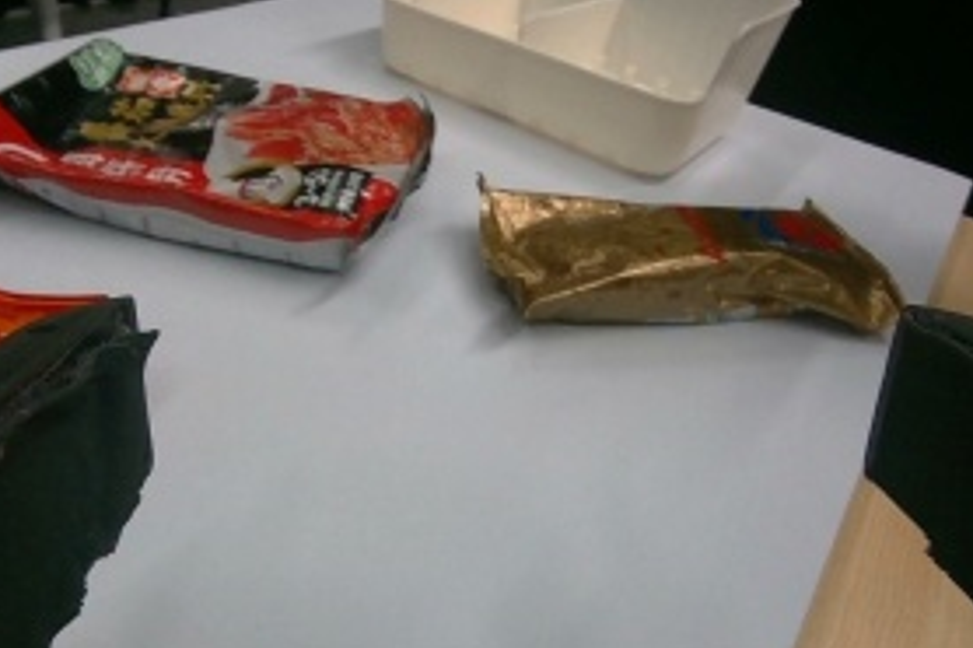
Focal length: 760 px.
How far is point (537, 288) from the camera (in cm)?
30.2
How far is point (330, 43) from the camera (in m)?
0.540
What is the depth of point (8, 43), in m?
1.955
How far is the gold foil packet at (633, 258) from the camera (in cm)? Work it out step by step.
Actual span ≈ 18.1 cm
Edges: (483, 249), (889, 274)
Apparent span = √((889 - 483)² + (274 - 249)²) = 407 px
Depth = focal length × actual span / apparent span = 760 × 18.1 / 407 = 33.8 cm
